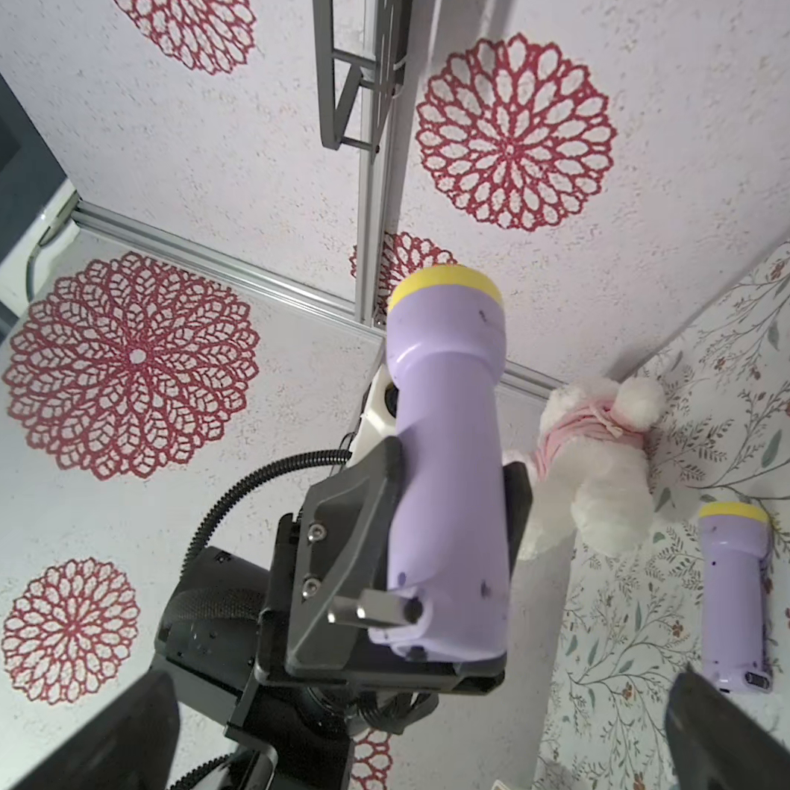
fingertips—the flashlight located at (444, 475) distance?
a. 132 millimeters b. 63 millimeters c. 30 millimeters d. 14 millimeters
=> b.
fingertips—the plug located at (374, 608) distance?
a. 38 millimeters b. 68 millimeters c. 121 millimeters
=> a.
